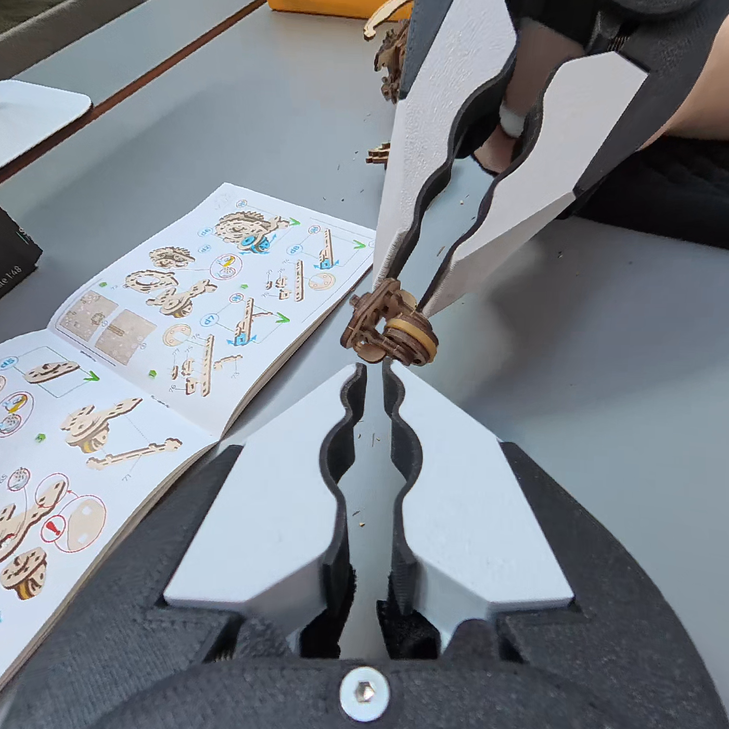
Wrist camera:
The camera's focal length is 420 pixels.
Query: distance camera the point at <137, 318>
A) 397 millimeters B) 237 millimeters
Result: B
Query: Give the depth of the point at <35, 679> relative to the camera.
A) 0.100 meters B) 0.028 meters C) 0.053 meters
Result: C
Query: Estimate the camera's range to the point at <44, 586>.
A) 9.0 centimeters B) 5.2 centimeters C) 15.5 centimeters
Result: C
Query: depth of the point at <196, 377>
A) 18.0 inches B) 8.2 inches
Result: B
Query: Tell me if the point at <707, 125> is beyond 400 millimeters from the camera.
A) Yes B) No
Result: B
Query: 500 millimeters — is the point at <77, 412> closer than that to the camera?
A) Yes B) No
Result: A
